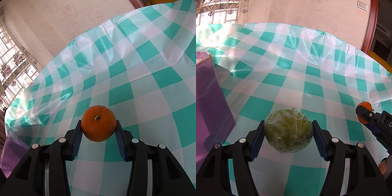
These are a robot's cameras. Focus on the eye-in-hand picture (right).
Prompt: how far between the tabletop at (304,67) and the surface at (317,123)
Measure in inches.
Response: The distance is about 11.2 in.

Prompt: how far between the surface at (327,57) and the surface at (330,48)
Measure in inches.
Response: The distance is about 1.8 in.

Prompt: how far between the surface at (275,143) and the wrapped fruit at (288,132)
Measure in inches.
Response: The distance is about 0.7 in.

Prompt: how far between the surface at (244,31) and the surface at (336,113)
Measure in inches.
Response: The distance is about 18.7 in.

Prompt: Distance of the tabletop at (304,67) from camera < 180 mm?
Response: no

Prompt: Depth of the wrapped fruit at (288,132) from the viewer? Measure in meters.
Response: The camera is 0.087 m from the wrapped fruit at (288,132).

